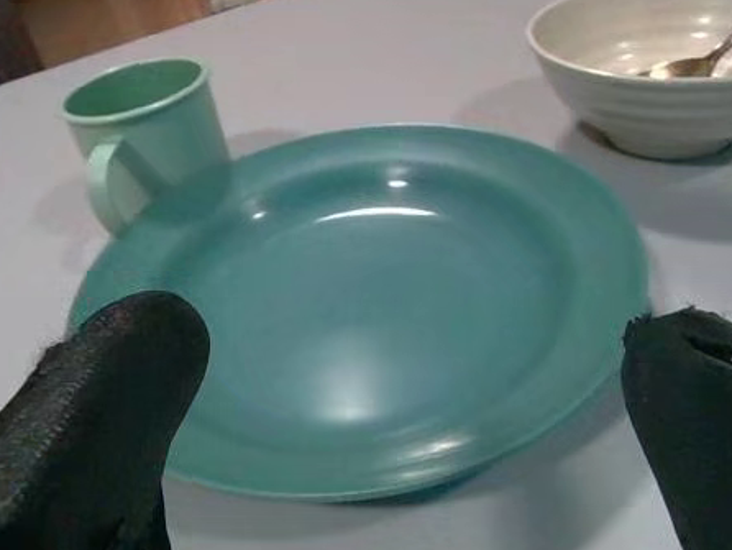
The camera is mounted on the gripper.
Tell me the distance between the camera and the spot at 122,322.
83 millimeters
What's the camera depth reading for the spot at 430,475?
195 millimeters
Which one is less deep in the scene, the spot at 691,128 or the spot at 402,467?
the spot at 402,467
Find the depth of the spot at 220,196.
324 millimeters
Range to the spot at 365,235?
316 millimeters
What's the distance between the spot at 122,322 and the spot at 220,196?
249 millimeters
